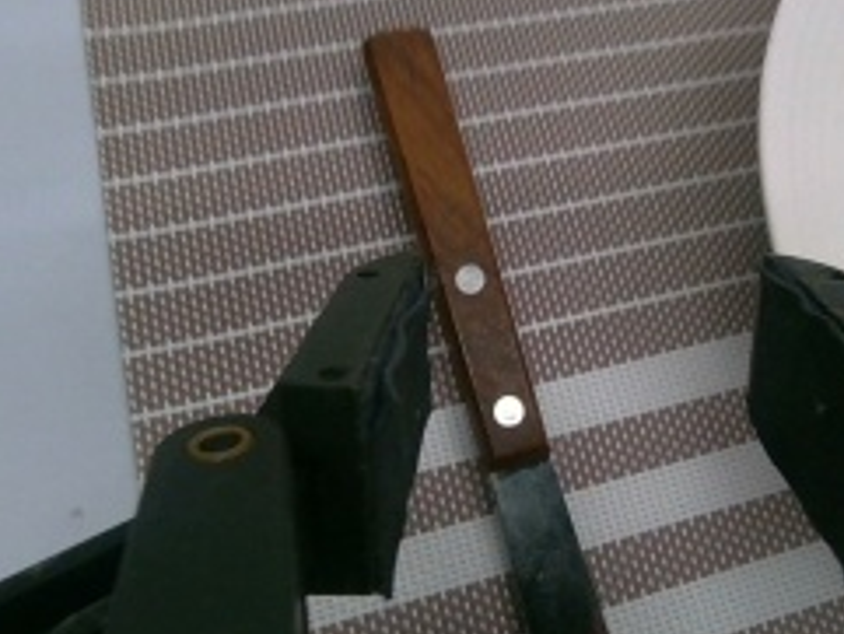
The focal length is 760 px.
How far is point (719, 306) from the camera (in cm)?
17.0
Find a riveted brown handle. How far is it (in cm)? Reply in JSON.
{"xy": [404, 64], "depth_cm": 16.8}
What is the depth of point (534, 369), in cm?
16.1
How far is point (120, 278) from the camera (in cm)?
15.6
